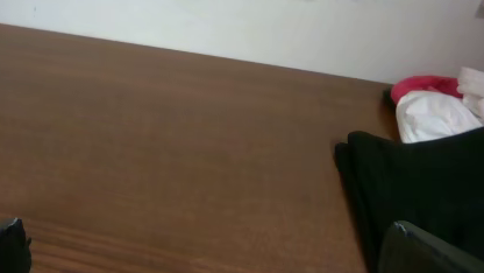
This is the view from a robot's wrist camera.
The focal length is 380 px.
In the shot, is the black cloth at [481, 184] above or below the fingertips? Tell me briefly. The black cloth at [481, 184] appears above the fingertips in the shot.
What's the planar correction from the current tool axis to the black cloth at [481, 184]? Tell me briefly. Go 269 millimetres to the right and 157 millimetres down.
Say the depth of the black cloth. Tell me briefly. I'd estimate 367 millimetres.
